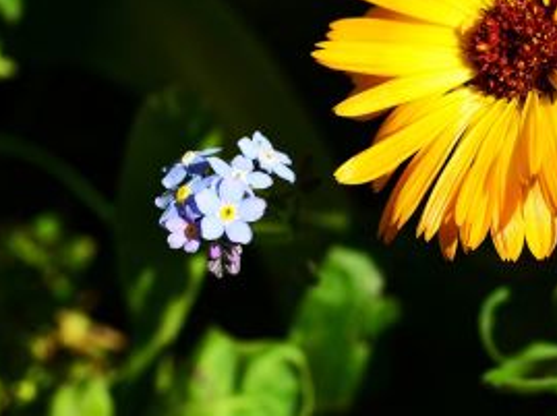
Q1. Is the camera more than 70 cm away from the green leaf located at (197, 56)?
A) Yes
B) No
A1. B

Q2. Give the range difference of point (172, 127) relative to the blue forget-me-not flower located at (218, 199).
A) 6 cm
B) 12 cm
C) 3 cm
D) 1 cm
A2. A

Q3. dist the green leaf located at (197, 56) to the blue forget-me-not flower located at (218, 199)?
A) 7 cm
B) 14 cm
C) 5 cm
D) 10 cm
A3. D

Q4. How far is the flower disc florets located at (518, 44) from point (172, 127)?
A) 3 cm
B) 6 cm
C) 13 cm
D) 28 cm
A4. B

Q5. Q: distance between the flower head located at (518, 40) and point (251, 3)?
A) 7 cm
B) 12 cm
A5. B

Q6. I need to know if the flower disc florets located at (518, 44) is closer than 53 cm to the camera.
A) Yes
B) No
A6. A

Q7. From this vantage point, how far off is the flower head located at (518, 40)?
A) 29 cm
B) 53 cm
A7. A

